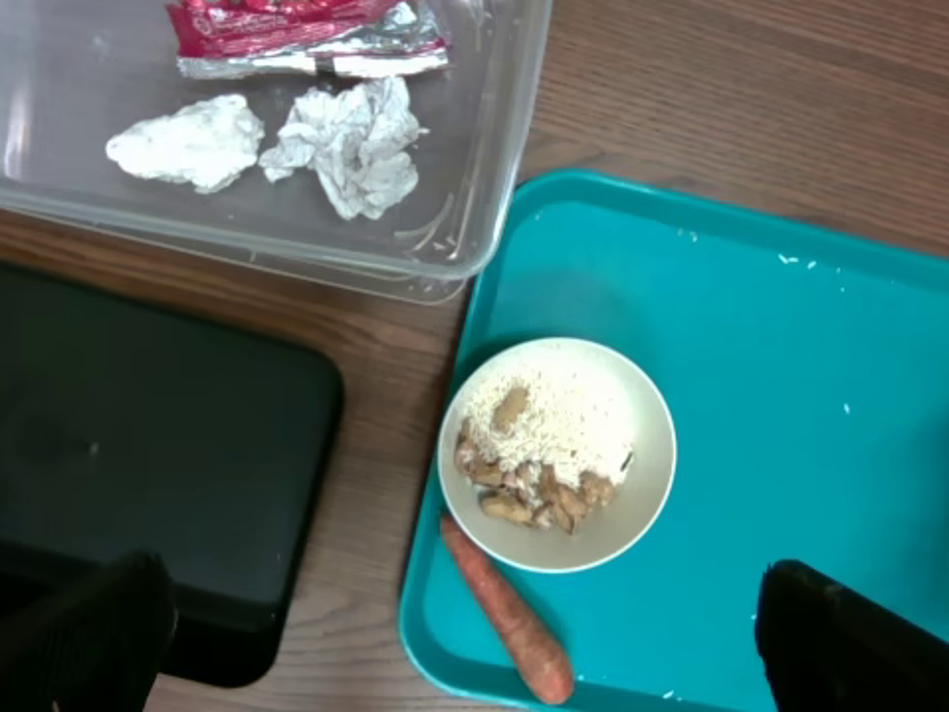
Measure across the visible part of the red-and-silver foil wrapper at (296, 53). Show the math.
True size: about 12.6 cm
Endpoints: (184, 71), (442, 31)
Size in the image = sqrt((442 - 184)^2 + (71 - 31)^2) = 261 px
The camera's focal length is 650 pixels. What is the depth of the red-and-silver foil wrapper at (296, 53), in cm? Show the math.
Distance = focal length * true size / size in the image = 650 * 12.6 / 261 = 31.4 cm
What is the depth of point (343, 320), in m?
0.356
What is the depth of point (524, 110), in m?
0.245
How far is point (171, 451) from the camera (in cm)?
35.7
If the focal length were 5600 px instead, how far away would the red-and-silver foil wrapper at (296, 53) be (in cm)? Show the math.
Distance = focal length * true size / size in the image = 5600 * 12.6 / 261 = 270.3 cm
